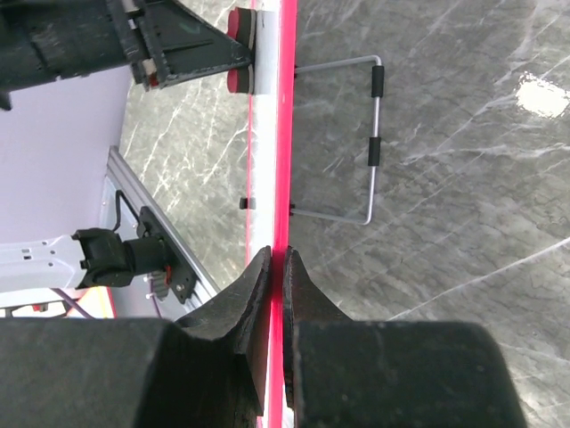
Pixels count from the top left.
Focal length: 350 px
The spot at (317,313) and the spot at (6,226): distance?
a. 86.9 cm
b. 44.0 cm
a.
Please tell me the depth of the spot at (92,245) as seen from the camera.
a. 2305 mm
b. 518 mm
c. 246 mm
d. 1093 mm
b.
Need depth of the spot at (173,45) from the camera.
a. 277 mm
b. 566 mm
a.
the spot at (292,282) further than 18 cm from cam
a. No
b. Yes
a.
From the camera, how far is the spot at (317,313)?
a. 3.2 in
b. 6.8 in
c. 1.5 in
a.
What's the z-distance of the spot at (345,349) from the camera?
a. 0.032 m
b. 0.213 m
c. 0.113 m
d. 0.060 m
a.
